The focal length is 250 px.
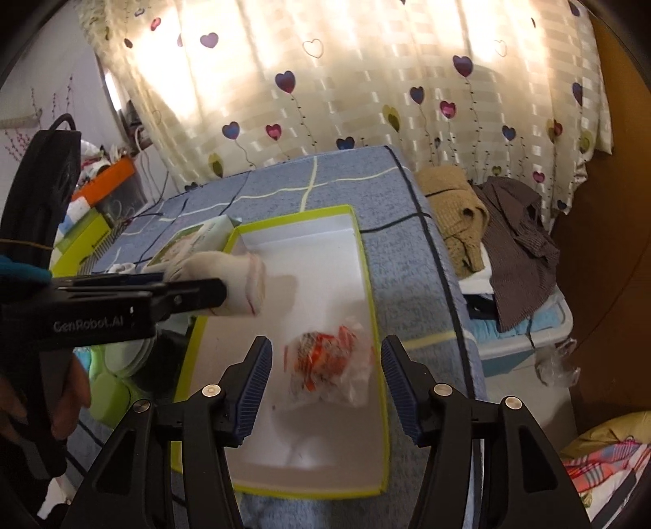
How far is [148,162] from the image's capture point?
2.169 feet

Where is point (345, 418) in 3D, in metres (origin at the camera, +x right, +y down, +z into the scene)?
(0.015, 0.099, 0.154)

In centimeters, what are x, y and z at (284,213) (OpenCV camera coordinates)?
(-6.1, -9.7, 37.0)

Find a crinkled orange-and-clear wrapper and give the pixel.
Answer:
(332, 366)

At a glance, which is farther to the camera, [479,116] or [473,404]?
[479,116]

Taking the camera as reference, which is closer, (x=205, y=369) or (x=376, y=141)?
(x=205, y=369)

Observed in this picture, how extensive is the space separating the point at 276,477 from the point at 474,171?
2.690 feet

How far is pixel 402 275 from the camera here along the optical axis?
0.756 ft

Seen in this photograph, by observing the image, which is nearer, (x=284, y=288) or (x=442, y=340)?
(x=442, y=340)

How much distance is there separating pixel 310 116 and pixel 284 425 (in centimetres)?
64.7

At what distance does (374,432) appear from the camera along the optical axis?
0.467ft

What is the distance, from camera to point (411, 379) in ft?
0.266

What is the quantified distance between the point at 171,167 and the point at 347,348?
27.87 inches

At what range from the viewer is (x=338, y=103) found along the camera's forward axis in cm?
49.3

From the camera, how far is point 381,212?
309 mm

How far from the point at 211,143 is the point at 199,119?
7.9 cm

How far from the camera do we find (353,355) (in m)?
0.163

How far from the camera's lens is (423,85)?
0.423 m
